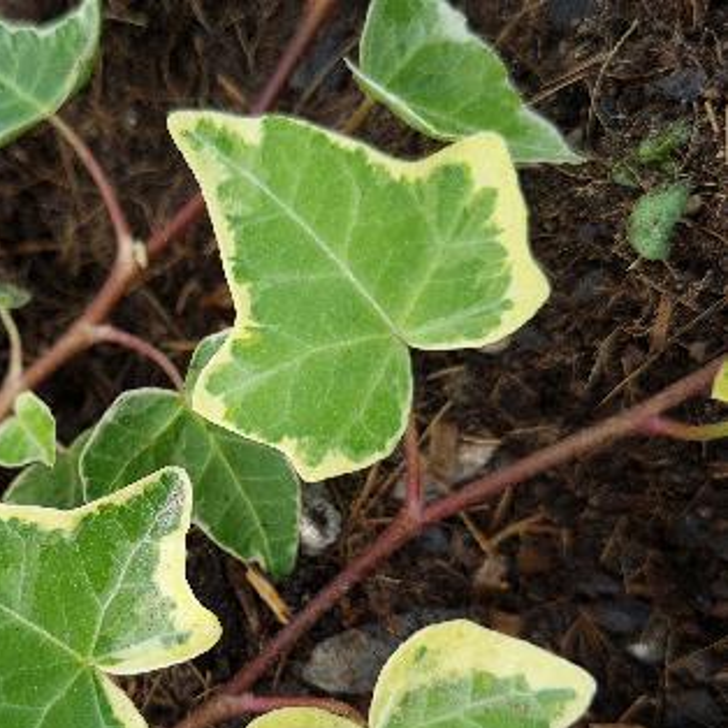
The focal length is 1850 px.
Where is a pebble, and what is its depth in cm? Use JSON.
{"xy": [348, 661], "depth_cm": 25.8}
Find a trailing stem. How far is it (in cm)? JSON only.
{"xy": [392, 543], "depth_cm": 23.5}
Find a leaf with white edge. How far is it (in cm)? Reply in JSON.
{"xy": [12, 622], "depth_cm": 21.2}
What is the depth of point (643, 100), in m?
0.250
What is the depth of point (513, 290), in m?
0.211
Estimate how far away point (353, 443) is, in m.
0.215
